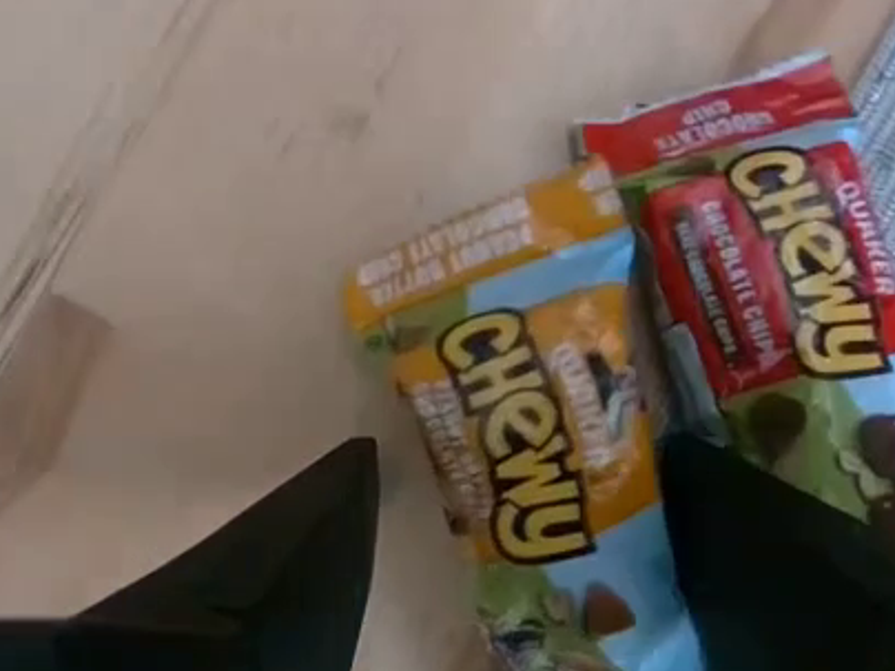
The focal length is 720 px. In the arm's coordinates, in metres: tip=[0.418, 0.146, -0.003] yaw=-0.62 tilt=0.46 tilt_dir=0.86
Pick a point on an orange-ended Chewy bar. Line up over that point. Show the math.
Orange-ended Chewy bar: pixel (519, 461)
Where the gripper would land: (521, 462)
Offset right in the image ~ -0.003 m
Offset up in the image ~ 0.001 m
Image right, in the arm's axes = (cos(yaw), sin(yaw)) = (cos(-0.62), sin(-0.62)) = (0.814, -0.581)
Image up, in the arm's axes = (-sin(yaw), cos(yaw)) = (0.581, 0.814)
Move = offset right * image right + offset up * image up = -0.003 * (0.814, -0.581) + 0.001 * (0.581, 0.814) = (-0.002, 0.003) m
Target = tip + move = (0.418, 0.146) + (-0.002, 0.003) = (0.416, 0.149) m
Length of the move = sqrt((-0.002)**2 + 0.003**2) = 0.004 m
Already lined up (within 0.02 m)? 0.004 < 0.02, so yes
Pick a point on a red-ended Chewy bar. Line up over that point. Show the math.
Red-ended Chewy bar: pixel (796, 339)
Where the gripper would land: (521, 462)
Offset right in the image ~ 0.032 m
Offset up in the image ~ 0.017 m
Image right, in the arm's axes = (cos(yaw), sin(yaw)) = (cos(-0.62), sin(-0.62)) = (0.814, -0.581)
Image up, in the arm's axes = (-sin(yaw), cos(yaw)) = (0.581, 0.814)
Move = offset right * image right + offset up * image up = 0.032 * (0.814, -0.581) + 0.017 * (0.581, 0.814) = (0.036, -0.005) m
Target = tip + move = (0.418, 0.146) + (0.036, -0.005) = (0.454, 0.141) m
Length of the move = sqrt(0.036**2 + (-0.005)**2) = 0.036 m
Already lined up (within 0.02 m)? 0.036 >= 0.02, so no
